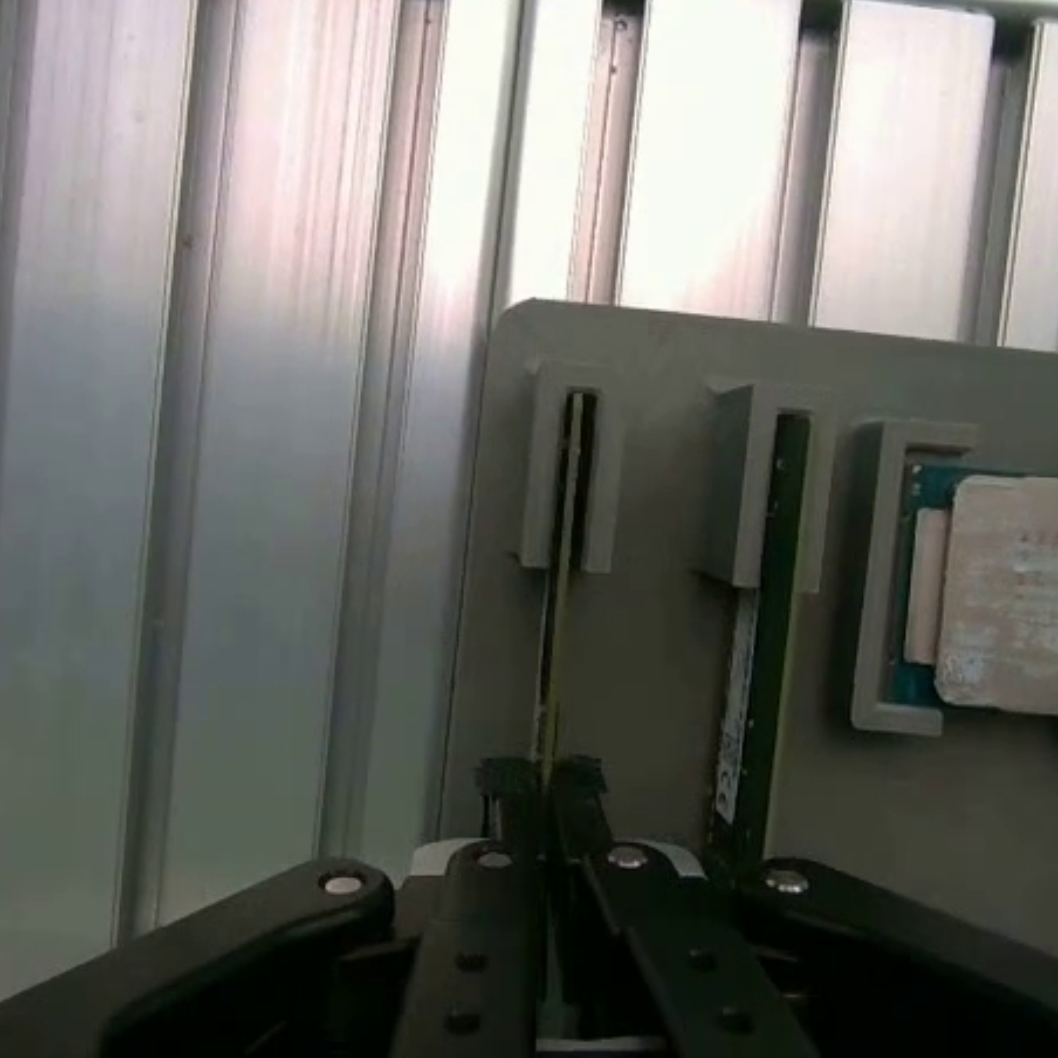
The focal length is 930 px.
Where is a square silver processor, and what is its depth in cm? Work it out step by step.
Position in the image: (1042, 576)
Edge pixels: (1028, 713), (1049, 477)
Size in the image = √((1049 − 1028)² + (713 − 477)²) = 237 px
True size ≈ 4.4 cm
Distance from the camera = focal length × true size / size in the image = 930 × 4.4 / 237 = 17.3 cm
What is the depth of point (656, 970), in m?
0.08
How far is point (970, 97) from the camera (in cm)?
18.6
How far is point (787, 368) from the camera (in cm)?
17.9
